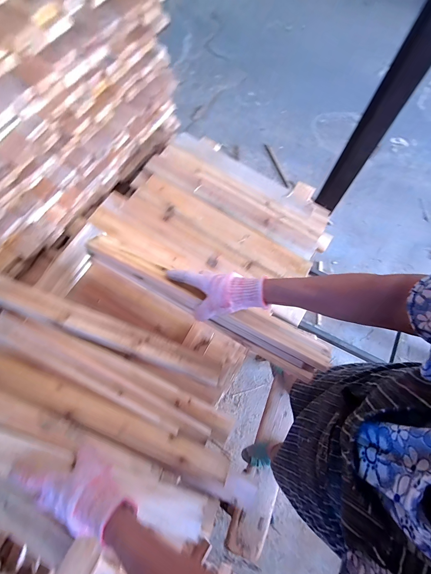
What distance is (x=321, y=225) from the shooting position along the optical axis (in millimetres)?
736

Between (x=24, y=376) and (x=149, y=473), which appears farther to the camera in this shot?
(x=24, y=376)

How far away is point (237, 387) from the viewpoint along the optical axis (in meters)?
1.642

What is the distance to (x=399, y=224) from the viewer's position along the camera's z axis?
219.6 cm

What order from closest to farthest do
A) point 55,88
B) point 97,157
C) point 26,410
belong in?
point 26,410 → point 55,88 → point 97,157

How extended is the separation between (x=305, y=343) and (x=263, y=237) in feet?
1.065

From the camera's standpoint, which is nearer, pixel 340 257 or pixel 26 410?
pixel 26 410

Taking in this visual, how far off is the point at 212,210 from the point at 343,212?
1802 millimetres

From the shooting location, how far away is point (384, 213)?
2200 mm

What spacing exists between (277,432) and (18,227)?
1.177m

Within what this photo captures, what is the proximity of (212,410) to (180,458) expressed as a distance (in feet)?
0.320

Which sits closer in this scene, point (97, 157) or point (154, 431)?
point (154, 431)

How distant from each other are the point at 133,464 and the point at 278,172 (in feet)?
7.580

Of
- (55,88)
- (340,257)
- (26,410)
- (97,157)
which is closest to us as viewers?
(26,410)

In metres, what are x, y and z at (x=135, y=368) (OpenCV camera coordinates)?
(-0.152, 0.159, 0.521)

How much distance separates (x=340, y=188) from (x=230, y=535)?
1310 millimetres

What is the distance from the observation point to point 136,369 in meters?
0.521

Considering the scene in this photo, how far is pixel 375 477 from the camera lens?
0.796 feet

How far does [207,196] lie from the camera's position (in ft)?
2.424

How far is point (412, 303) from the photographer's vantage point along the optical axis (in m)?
0.325

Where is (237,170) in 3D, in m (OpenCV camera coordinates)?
(0.059, -0.309, 0.769)

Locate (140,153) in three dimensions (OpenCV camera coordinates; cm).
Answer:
(-20.3, -35.9, 78.3)

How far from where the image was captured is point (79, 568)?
0.438m
